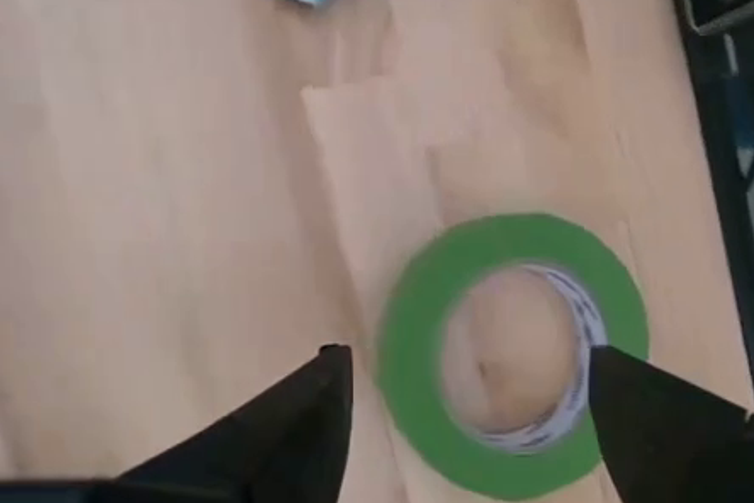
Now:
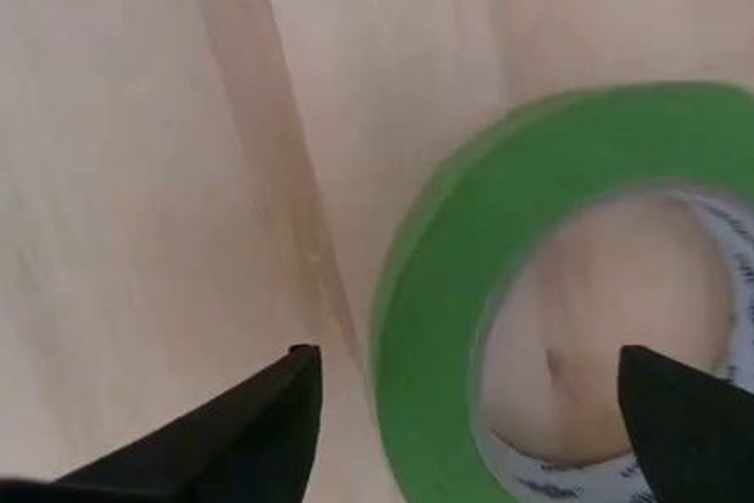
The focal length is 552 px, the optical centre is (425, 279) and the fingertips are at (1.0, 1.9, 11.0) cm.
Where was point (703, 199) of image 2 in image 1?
[545, 269]
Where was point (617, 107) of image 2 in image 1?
[496, 226]
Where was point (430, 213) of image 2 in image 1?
[409, 281]
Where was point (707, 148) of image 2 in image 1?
[543, 244]
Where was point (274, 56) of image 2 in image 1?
[327, 198]
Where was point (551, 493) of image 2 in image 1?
[493, 440]
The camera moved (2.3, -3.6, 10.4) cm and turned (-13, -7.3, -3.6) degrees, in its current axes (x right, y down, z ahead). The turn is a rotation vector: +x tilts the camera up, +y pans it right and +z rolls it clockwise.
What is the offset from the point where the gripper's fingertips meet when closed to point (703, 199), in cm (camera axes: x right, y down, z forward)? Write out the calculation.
In image 1: (545, 269)
Lens distortion: small
Without the rotation = (545, 269) rotated by (13, 7.3, 3.6) degrees = (631, 149)
Parallax in x = 631 - 703 = -72 px
Pixels from centre = 631 - 425 = 206 px
Depth = (focal length · move right - pixels from centre · move ahead) / parallax = (552 · 2.3 - 206 · 10.4) / (-72) = (1269.6 - 2142.4) / (-72) = -872.8 / (-72) = 12.1 cm
Right of the camera = (x - centre x) · depth / focal length = (703 - 425) · 12.1 / 552 = 6.1 cm
Down from the camera = (y - centre y) · depth / focal length = (199 - 279) · 12.1 / 552 = -1.8 cm
From the fingertips = (right, down, depth) - fingertips = (6.1, -1.8, 12.1) - (1.0, 1.9, 11.0) = (5.1, -3.7, 1.1) cm
Between the fingers? no
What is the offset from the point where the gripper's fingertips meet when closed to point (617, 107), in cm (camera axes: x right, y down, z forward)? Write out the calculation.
In image 1: (496, 226)
Lens distortion: small
Without the rotation = (496, 226) rotated by (13, 7.3, 3.6) degrees = (582, 99)
Parallax in x = 582 - 617 = -35 px
Pixels from centre = 582 - 425 = 157 px
Depth = (focal length · move right - pixels from centre · move ahead) / parallax = (552 · 2.3 - 157 · 10.4) / (-35) = (1269.6 - 1632.8) / (-35) = -363.2 / (-35) = 10.4 cm
Right of the camera = (x - centre x) · depth / focal length = (617 - 425) · 10.4 / 552 = 3.6 cm
Down from the camera = (y - centre y) · depth / focal length = (107 - 279) · 10.4 / 552 = -3.2 cm
From the fingertips = (right, down, depth) - fingertips = (3.6, -3.2, 10.4) - (1.0, 1.9, 11.0) = (2.6, -5.1, -0.6) cm
Between the fingers? no
